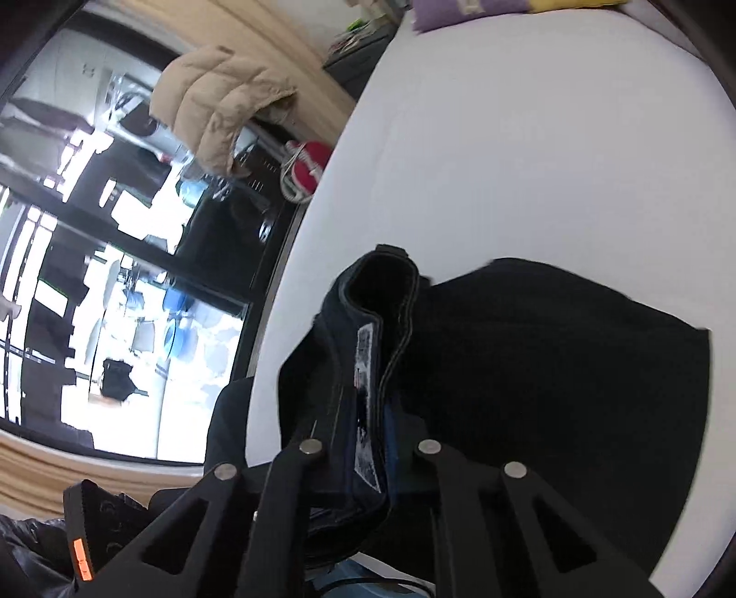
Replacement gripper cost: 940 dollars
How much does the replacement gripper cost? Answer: The replacement gripper costs 940 dollars.
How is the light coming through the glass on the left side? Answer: Very bright and overexposed
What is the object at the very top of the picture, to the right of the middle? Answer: It looks like a purple and yellow pillow or cushion.
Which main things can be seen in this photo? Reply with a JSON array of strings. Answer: ["black garment", "white bed or padded surface", "beige puffer garment", "purple and yellow pillow", "glass window or door", "red and white object", "black gripper"]
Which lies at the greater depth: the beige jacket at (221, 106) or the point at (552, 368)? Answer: the beige jacket
